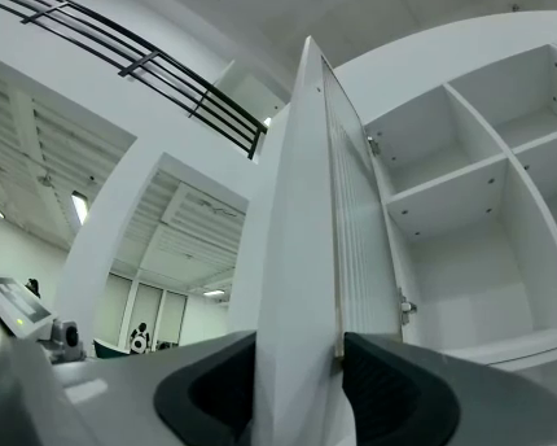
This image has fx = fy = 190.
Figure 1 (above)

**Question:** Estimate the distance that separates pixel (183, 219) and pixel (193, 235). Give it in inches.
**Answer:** 14.9 inches

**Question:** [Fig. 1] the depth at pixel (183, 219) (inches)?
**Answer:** Somewhere near 93.5 inches.

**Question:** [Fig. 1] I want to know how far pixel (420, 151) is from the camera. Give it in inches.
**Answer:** I'd estimate 22.0 inches.

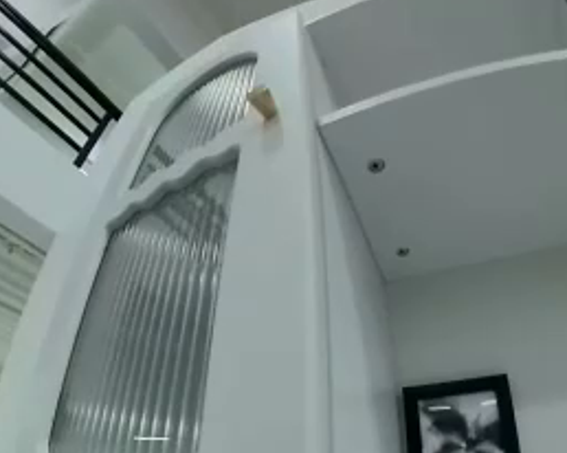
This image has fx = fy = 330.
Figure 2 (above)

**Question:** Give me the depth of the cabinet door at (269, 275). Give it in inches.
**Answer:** Estimated at 6.6 inches.

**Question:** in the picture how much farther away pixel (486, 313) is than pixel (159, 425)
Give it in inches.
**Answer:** by 7.5 inches

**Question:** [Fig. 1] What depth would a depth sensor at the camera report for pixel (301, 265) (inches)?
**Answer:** It's roughly 4.2 inches from the lens.

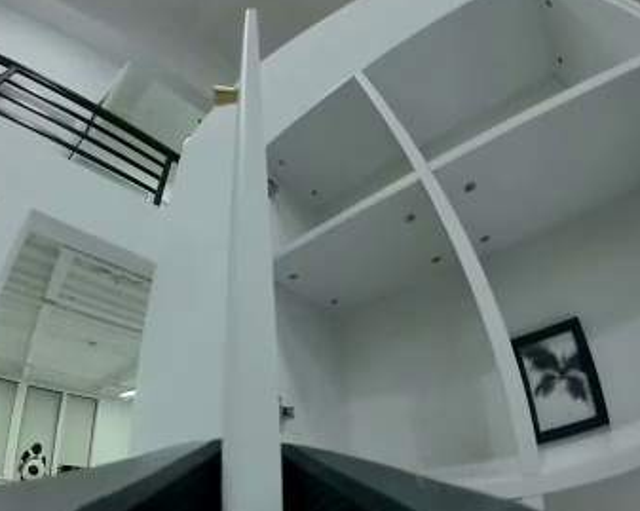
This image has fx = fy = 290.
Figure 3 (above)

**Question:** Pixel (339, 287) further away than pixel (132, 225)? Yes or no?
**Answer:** no

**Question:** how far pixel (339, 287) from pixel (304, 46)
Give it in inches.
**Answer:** Straight line: 61.6 inches.

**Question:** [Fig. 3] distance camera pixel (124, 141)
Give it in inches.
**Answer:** Looks like 77.4 inches.

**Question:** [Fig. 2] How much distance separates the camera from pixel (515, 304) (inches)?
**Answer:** Maybe 13.1 inches.

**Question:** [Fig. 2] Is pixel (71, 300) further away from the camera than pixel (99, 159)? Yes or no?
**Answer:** no

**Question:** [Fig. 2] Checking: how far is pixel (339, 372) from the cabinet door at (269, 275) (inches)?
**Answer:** Around 2.4 inches, point to point.

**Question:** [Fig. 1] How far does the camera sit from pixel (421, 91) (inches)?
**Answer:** Pixel (421, 91) sits about 16.3 inches away.

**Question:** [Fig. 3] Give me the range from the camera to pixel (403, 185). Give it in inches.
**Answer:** It's about 13.8 inches away.

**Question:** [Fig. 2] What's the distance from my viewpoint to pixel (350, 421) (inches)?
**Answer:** Looks like 5.6 inches.

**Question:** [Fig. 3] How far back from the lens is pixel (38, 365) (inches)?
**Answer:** The camera is 110.9 inches from pixel (38, 365).

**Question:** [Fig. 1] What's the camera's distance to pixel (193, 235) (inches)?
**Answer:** 105.8 inches or so.

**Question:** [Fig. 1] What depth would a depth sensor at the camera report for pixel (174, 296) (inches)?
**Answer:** Around 223.7 inches.

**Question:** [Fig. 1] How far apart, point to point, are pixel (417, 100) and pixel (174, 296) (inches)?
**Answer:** Straight line: 274.0 inches.

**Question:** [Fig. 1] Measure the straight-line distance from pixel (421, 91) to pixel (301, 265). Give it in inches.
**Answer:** About 25.1 inches, straight-line.

